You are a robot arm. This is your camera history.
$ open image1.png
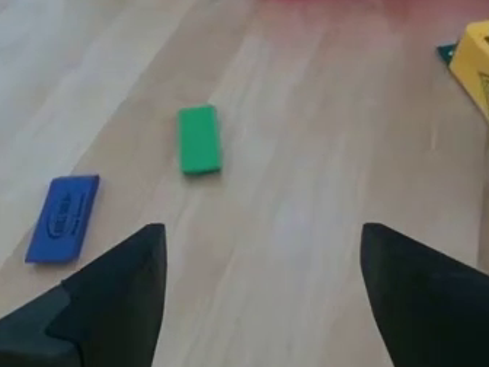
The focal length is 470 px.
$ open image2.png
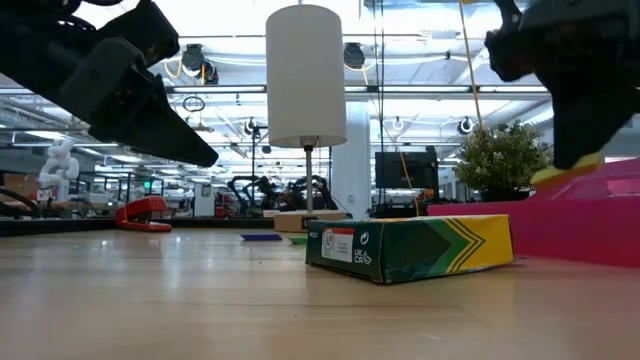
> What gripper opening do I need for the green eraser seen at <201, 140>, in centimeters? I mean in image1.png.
about 2.0 centimeters
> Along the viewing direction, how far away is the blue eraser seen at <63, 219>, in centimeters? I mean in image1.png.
about 20.9 centimeters
